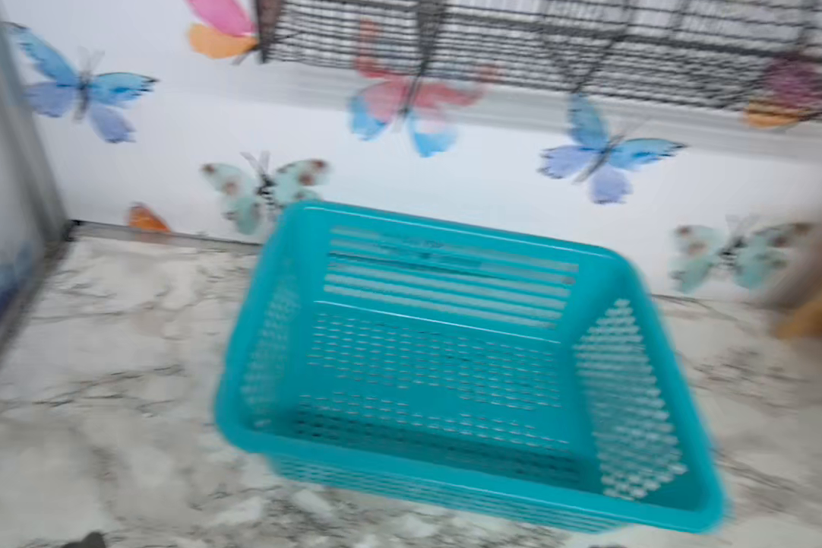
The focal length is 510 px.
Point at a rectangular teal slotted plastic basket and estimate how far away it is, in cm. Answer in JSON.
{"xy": [450, 363], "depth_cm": 51.6}
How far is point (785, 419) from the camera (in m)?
0.506
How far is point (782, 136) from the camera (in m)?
0.520
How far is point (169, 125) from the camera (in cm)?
54.9
